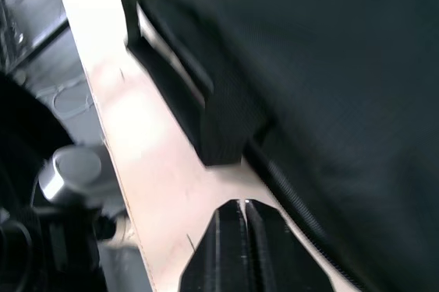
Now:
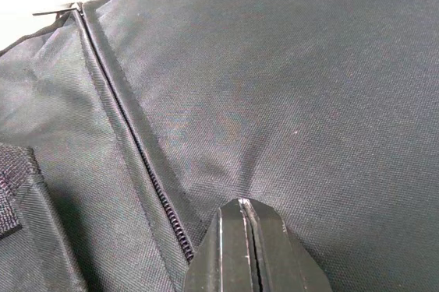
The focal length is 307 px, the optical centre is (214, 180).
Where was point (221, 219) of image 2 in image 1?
moved
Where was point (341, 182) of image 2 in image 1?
out of view
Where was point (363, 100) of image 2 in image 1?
out of view
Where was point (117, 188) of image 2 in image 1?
out of view
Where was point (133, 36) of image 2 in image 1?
out of view
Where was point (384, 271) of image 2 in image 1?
out of view
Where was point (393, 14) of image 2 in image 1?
out of view
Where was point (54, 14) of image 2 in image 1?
out of view
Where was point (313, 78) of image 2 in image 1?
out of view
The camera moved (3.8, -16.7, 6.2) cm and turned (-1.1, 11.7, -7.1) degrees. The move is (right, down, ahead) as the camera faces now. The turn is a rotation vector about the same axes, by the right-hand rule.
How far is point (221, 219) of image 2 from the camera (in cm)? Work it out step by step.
Match in image 1: it moved, so can't triangulate
Depth by eye ≈ 7.9 cm
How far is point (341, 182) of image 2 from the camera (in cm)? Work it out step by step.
Match in image 1: out of view, so can't triangulate
Depth by eye ≈ 9.6 cm
